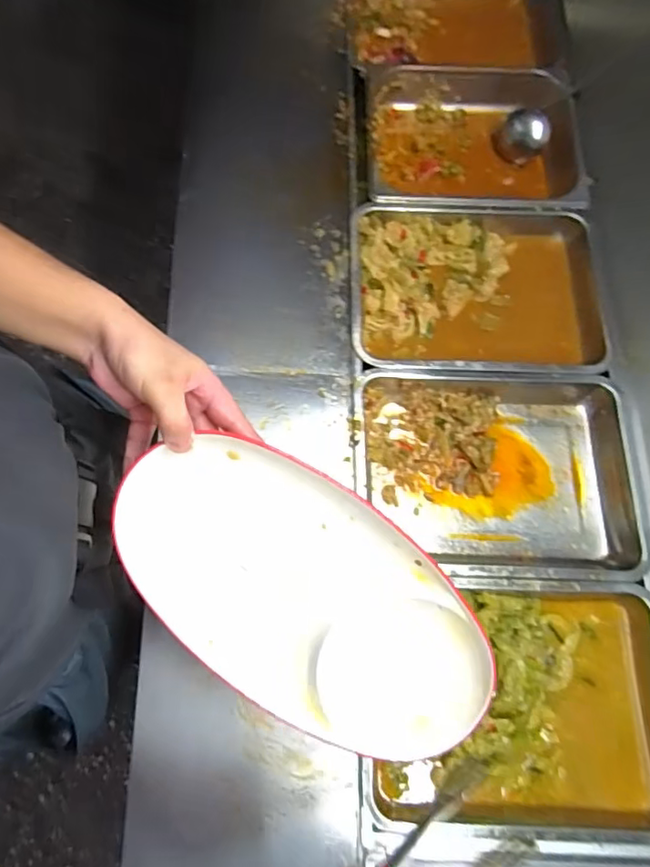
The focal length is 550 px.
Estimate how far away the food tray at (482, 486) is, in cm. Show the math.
Edges: (360, 475), (630, 473)
Physical size ≈ 34.3 cm
Apparent size = √((630 - 360)² + (475 - 473)²) = 270 px
Distance = focal length × physical size / apparent size = 550 × 34.3 / 270 = 69.9 cm
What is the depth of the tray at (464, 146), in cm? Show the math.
Edges: (367, 135), (580, 142)
Physical size ≈ 33.2 cm
Apparent size = √((580 - 367)² + (142 - 135)²) = 213 px
Distance = focal length × physical size / apparent size = 550 × 33.2 / 213 = 85.7 cm
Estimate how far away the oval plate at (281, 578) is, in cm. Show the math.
Edges: (127, 474), (478, 725)
Physical size ≈ 34.4 cm
Apparent size = √((478 - 127)² + (725 - 474)²) = 432 px
Distance = focal length × physical size / apparent size = 550 × 34.4 / 432 = 43.8 cm
